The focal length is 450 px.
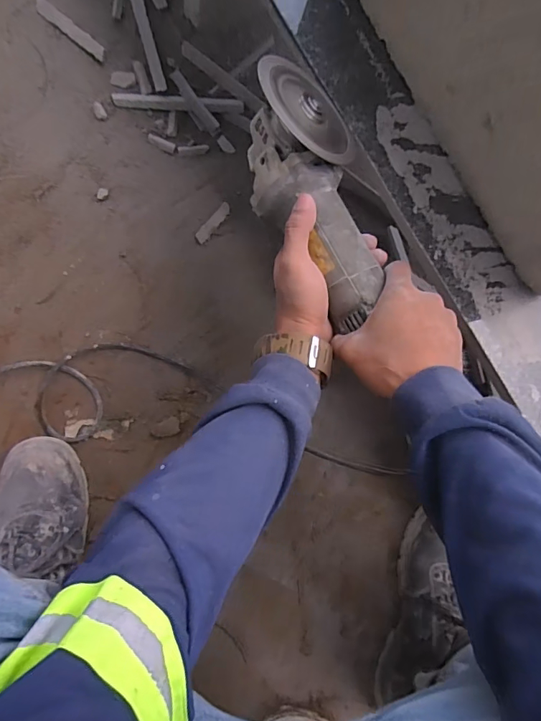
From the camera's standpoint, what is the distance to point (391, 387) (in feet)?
1.07

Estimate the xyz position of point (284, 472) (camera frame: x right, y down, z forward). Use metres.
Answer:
(0.011, 0.086, 0.346)

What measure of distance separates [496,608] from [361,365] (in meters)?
0.17

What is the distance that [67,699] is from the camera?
0.632 ft

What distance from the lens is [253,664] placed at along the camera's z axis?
0.59m

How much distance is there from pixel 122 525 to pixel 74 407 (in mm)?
347

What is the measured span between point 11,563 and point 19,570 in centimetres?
1.7

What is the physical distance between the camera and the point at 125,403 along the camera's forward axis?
24.06 inches

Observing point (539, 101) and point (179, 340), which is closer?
point (539, 101)

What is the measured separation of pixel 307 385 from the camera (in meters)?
0.36

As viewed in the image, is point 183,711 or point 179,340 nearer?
point 183,711

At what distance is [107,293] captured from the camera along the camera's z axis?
23.94 inches

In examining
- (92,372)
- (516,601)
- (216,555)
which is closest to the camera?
(516,601)

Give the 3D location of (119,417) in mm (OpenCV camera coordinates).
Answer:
(-204, 77, 609)

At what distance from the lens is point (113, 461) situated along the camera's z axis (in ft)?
1.97

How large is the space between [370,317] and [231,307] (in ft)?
1.05

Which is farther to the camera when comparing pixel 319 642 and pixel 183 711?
pixel 319 642

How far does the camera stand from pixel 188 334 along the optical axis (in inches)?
24.84

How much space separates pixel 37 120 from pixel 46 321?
27.8 centimetres

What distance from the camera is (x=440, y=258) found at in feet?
1.36

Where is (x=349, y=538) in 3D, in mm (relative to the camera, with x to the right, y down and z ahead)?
(110, 248, 628)

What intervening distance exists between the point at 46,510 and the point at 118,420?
14.0 cm

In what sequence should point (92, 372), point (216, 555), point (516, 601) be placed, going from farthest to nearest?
point (92, 372)
point (216, 555)
point (516, 601)
